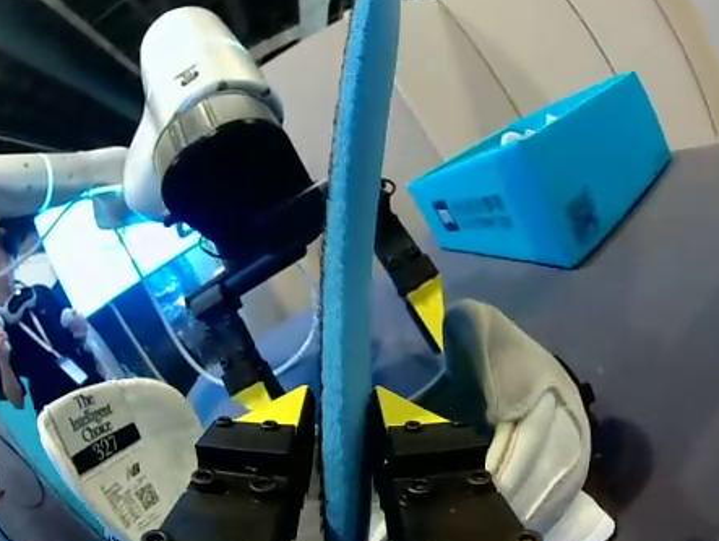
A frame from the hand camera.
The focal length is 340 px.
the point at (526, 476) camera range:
85mm
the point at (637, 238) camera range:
267mm
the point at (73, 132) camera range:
3786mm
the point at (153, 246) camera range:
1566mm
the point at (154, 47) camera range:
218mm
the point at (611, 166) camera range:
301mm
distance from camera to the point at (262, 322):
1911mm
